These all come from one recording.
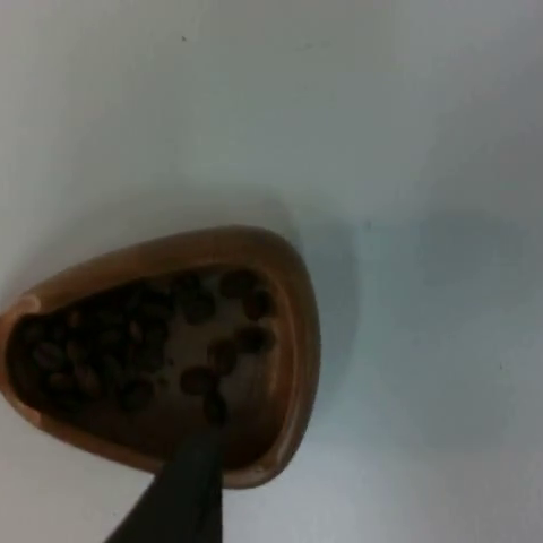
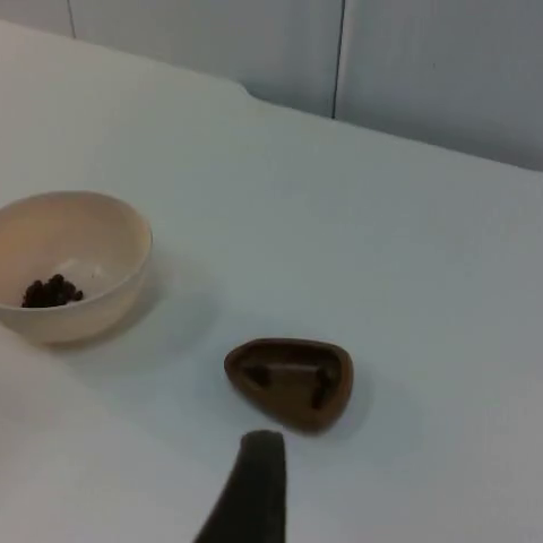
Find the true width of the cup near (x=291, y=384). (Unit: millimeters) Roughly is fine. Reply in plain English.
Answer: The cup near (x=291, y=384) is approximately 90 millimetres in width.
